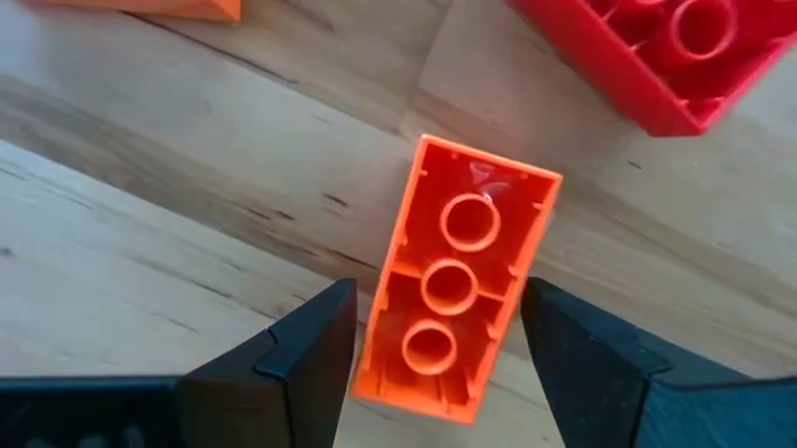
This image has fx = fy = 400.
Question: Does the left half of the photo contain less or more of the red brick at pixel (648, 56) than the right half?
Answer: Less.

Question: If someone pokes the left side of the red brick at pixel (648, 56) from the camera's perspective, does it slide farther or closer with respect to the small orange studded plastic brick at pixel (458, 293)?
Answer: Farther.

